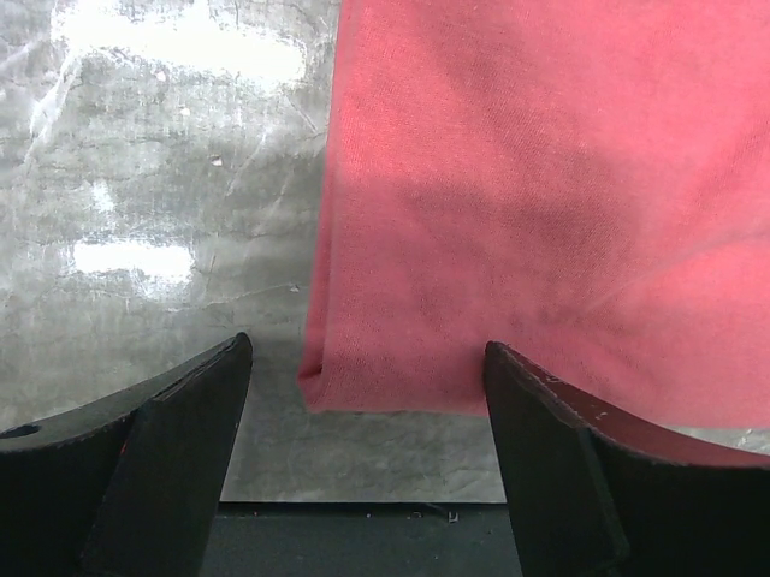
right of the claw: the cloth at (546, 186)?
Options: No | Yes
Yes
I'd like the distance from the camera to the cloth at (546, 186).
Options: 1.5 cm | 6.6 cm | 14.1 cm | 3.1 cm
14.1 cm
